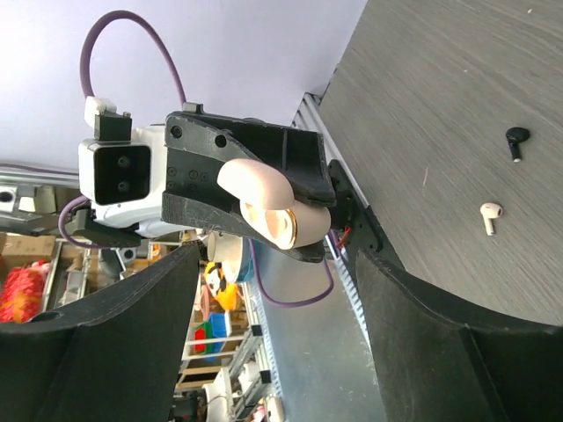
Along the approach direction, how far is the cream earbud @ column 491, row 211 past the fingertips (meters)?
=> I'd say 0.130 meters.
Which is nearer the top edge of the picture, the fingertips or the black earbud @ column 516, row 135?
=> The black earbud @ column 516, row 135 is nearer the top of the picture than the fingertips.
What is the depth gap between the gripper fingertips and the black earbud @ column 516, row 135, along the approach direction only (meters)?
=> 0.174 meters along the approach axis.
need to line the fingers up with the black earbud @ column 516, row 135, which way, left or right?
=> Going by the photo, right.
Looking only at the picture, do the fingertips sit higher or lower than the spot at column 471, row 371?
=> In the picture, the fingertips appear higher than the spot at column 471, row 371.
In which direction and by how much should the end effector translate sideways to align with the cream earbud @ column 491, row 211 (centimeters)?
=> Roughly 20.3 centimeters right for the cream earbud @ column 491, row 211.
